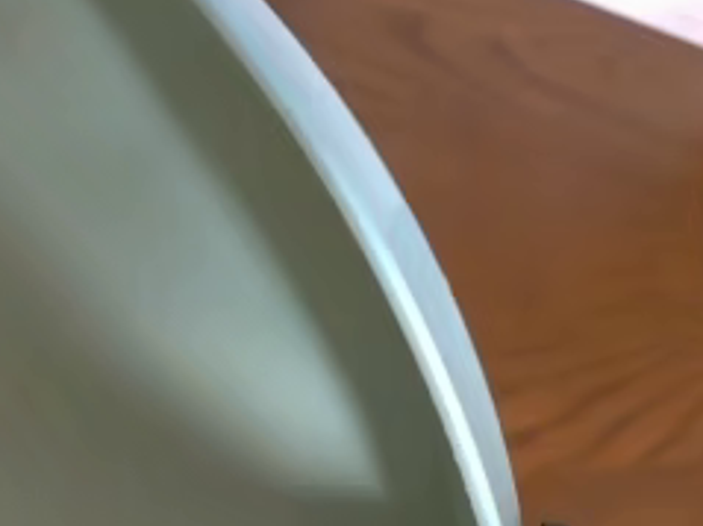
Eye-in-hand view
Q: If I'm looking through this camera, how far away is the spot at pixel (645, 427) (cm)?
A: 54.3 cm.
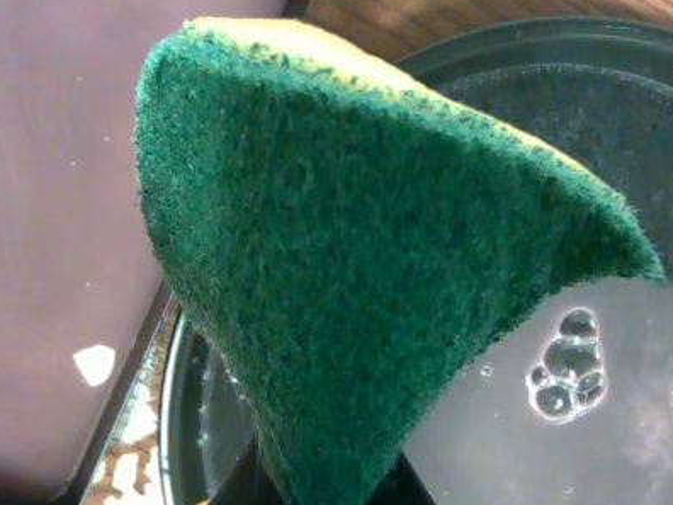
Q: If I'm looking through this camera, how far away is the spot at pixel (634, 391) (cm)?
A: 27.8 cm.
